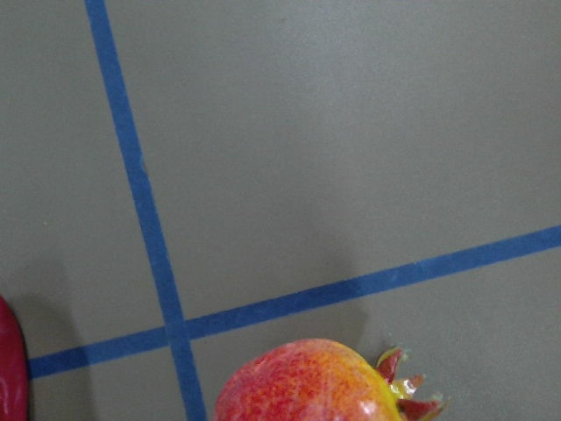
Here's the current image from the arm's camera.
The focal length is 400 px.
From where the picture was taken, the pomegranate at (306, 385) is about 14.0 cm away.
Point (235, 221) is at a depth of 20.4 cm.
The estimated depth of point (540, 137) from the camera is 20.2 cm.
